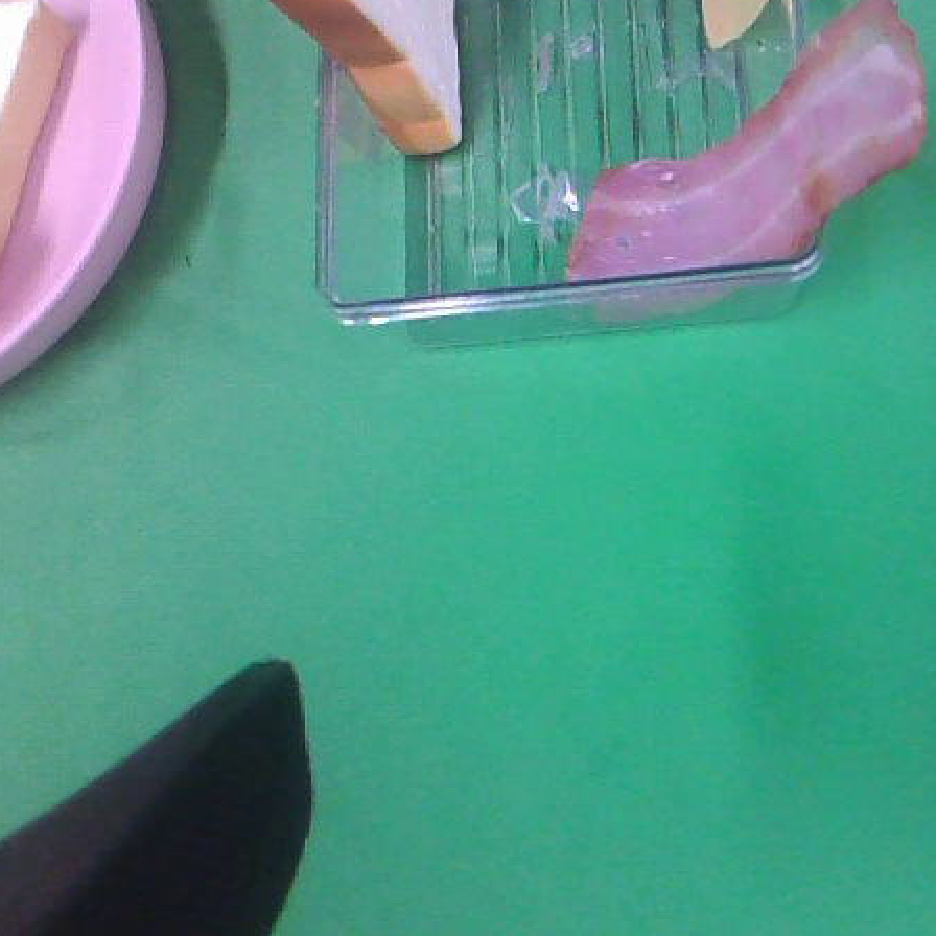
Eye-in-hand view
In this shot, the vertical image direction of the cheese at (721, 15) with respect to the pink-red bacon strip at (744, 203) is up.
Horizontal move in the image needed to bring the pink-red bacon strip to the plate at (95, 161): left.
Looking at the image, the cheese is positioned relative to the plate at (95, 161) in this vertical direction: up.
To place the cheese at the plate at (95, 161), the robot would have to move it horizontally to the left in the image.
